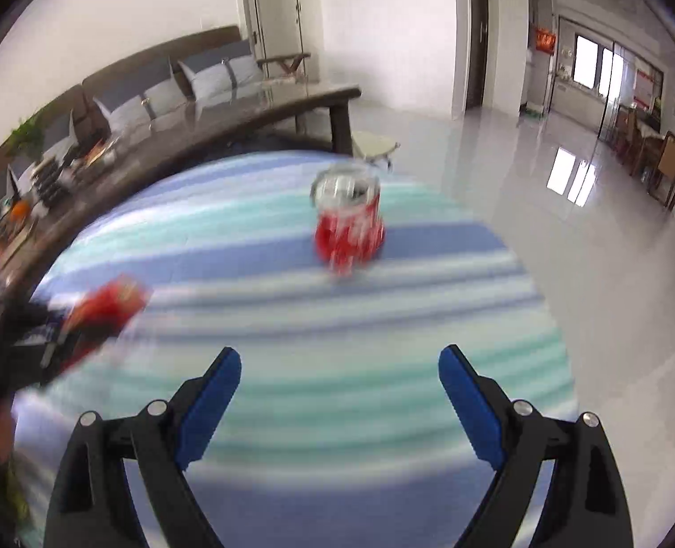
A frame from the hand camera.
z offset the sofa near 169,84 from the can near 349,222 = 1.066 meters.
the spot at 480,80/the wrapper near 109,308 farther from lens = The spot at 480,80.
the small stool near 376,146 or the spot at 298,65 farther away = The spot at 298,65.
